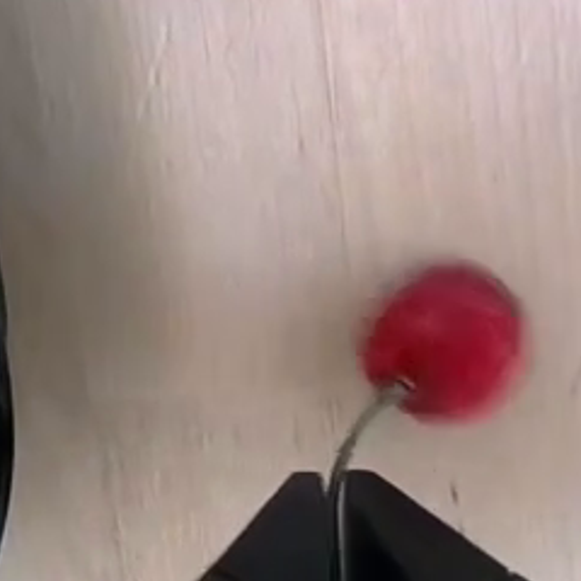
If the red cherry at pixel (446, 332) is the target, which direction of camera turn would worsen the aim, right or left?
Left

To keep the red cherry at pixel (446, 332) in view, which half of the photo should you cover, the right or left?
Left

